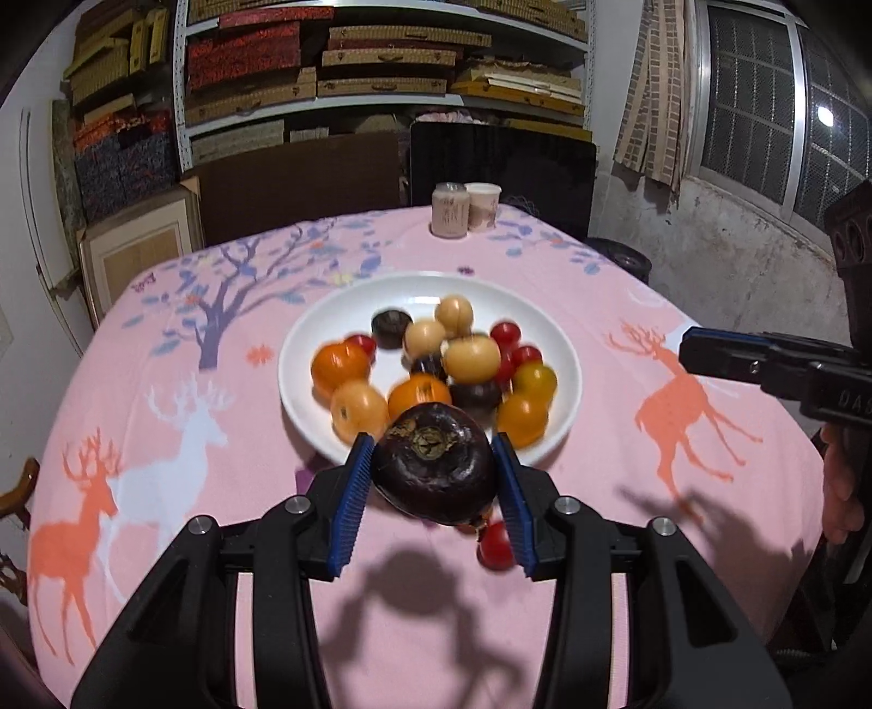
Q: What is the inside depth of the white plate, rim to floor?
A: 3.1 centimetres.
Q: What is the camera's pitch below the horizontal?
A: 41 deg.
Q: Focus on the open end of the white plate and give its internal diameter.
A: 24.8 centimetres.
